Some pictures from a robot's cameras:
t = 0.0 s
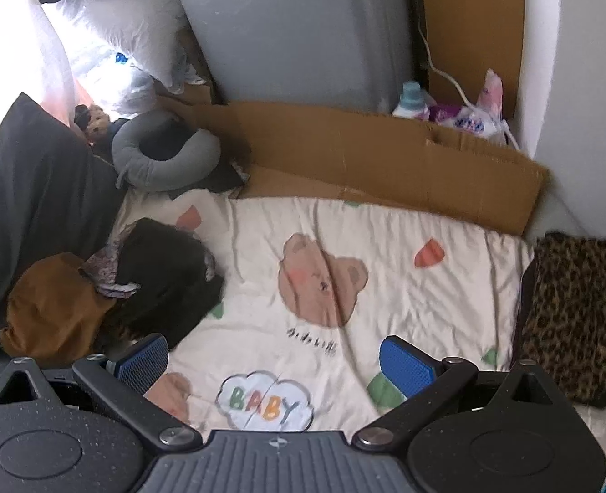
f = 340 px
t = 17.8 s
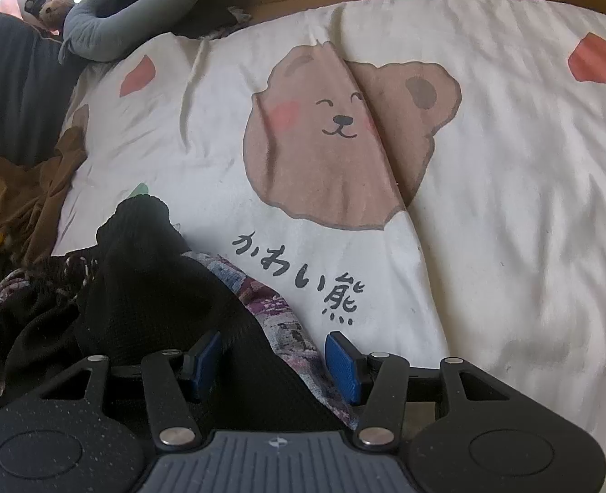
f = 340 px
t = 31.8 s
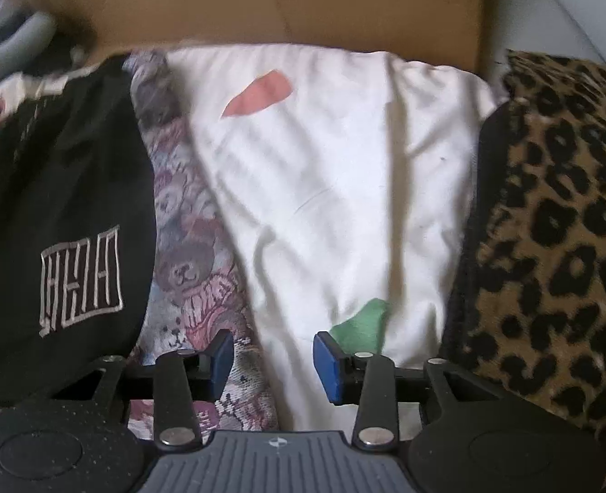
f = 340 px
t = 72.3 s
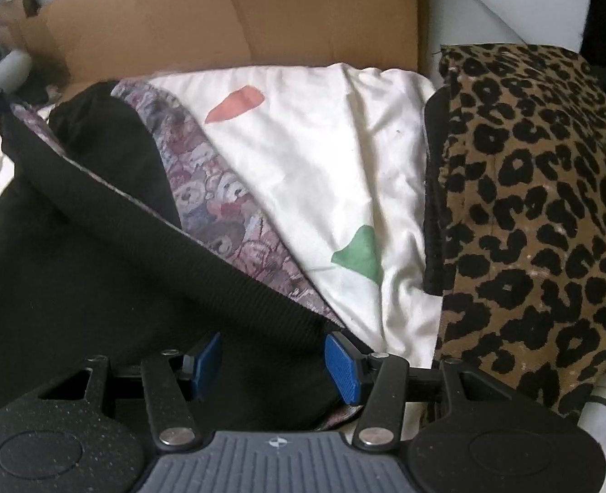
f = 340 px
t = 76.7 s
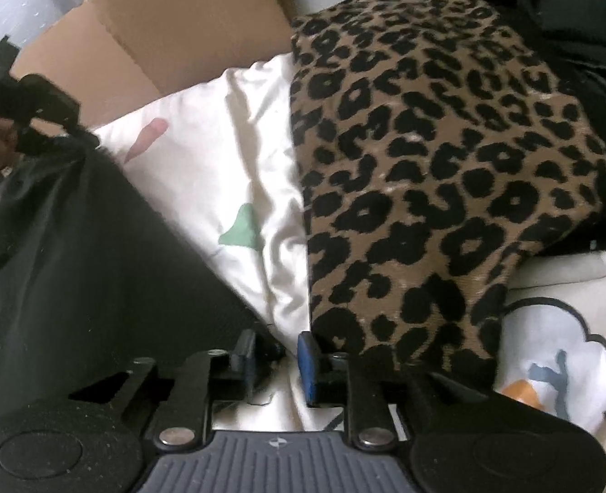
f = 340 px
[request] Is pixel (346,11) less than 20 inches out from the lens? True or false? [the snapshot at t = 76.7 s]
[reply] True.
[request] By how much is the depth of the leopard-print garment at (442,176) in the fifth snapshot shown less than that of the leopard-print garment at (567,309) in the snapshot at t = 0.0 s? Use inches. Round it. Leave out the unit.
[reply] 11
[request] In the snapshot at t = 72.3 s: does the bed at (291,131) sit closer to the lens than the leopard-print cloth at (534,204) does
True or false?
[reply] False.
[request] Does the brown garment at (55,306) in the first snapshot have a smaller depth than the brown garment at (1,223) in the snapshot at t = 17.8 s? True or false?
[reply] False.
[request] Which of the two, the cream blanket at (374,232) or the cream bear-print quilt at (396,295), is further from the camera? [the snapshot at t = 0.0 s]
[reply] cream blanket
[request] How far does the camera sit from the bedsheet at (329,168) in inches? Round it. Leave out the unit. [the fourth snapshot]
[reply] 10
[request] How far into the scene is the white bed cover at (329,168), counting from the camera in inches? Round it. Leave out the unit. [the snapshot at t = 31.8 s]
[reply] 10
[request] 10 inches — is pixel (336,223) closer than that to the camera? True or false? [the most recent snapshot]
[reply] True.
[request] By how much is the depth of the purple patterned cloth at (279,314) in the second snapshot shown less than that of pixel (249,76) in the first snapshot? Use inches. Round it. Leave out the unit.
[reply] 23
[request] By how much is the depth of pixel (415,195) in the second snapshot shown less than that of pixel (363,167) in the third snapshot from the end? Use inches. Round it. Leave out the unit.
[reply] 2
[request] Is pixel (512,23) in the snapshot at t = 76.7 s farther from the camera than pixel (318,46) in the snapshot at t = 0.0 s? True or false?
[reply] False.
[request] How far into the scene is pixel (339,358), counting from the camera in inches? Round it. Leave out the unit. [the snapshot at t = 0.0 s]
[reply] 23
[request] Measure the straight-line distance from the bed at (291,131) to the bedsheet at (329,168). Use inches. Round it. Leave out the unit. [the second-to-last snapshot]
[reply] 3
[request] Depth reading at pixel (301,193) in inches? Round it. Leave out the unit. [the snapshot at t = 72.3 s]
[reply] 10
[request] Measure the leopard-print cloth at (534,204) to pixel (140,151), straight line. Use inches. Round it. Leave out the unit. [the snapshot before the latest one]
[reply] 13
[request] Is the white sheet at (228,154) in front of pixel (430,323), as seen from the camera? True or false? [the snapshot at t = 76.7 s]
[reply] False.
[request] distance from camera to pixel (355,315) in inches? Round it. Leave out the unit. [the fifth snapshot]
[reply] 6
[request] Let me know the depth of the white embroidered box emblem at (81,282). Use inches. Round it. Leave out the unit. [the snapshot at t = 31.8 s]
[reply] 9
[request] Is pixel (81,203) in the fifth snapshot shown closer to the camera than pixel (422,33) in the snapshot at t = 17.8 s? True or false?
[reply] False.
